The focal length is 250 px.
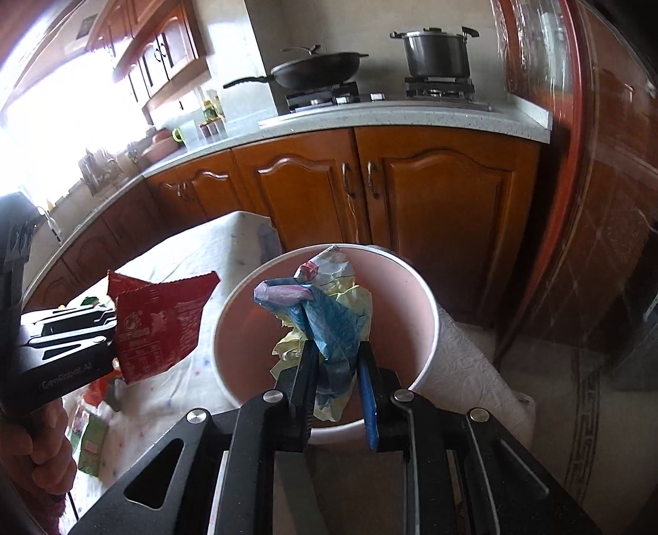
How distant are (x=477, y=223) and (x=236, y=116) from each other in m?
1.11

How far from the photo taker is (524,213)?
1.543 feet

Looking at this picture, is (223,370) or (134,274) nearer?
(223,370)

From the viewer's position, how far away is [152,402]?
0.646 ft

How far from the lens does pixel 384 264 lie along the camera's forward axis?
0.26 metres

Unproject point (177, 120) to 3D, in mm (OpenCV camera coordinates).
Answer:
(-1189, -1234, 1361)

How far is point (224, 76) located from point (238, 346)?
1.22 m

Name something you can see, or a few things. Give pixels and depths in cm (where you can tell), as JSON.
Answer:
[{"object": "white padded stool", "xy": [473, 371], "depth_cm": 36.1}, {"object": "green packet", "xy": [91, 445]}, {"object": "red bag", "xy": [161, 321], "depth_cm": 11.5}, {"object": "crumpled colourful wrapper", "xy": [333, 313], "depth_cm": 11.1}]

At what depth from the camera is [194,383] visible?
8.19 inches

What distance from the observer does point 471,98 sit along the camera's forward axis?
49.2cm

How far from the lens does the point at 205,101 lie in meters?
1.11

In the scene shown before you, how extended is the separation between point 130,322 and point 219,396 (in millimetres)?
127

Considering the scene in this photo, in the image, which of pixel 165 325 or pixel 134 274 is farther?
pixel 134 274

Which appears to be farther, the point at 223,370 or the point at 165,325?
the point at 223,370

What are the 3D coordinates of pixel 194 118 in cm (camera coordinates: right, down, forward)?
(-95.5, -112.2, 127.4)

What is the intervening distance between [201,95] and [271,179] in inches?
45.55

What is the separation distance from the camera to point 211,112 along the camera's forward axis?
1.15m

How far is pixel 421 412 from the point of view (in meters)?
0.07
